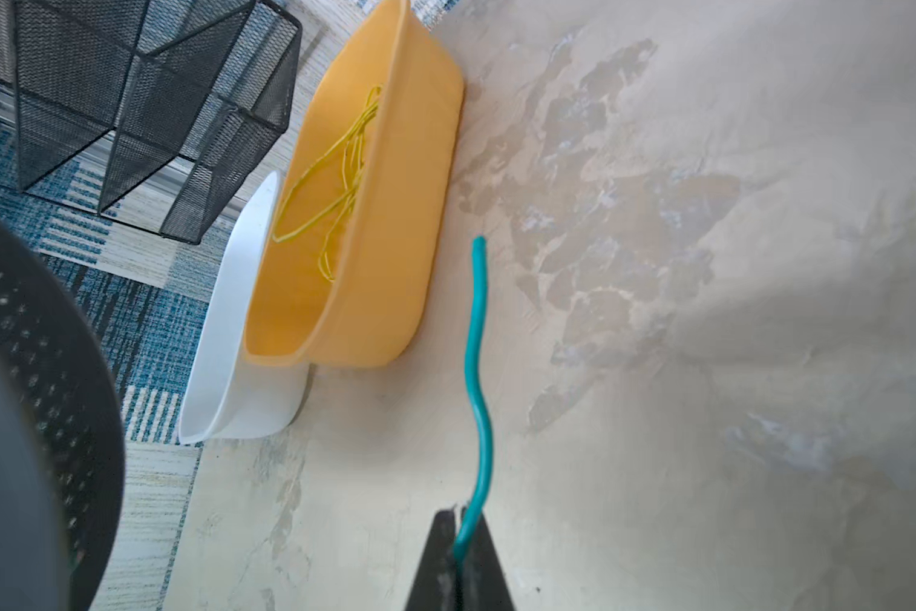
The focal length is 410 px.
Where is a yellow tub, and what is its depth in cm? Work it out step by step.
Pixel: (349, 321)
Edge pixels: (322, 363), (410, 10)
Apparent size = sqrt((410 - 322)^2 + (363 - 10)^2) = 364 px
Physical size ≈ 20.4 cm
Depth = focal length * physical size / apparent size = 410 * 20.4 / 364 = 23.0 cm
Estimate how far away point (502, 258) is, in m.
0.219
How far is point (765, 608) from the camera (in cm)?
10.6
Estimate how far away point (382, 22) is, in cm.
29.6
